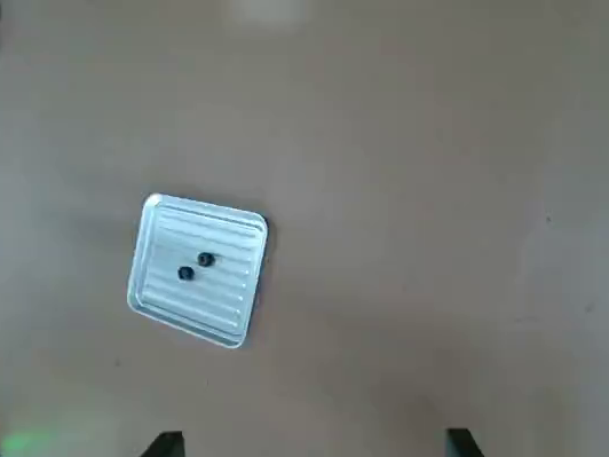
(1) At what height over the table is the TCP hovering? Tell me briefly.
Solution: To bring its tips level with the table, the hand must descend 38.0 cm.
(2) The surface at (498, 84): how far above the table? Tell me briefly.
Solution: Relative to the table, the height of the surface at (498, 84) is 0.0 cm.
